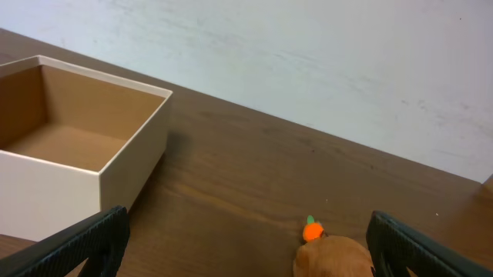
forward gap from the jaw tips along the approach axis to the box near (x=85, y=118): 26.9 cm
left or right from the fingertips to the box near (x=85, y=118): left
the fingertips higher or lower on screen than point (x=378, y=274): higher
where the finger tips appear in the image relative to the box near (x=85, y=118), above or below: below
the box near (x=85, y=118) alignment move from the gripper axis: left: 23.5 cm and down: 5.4 cm
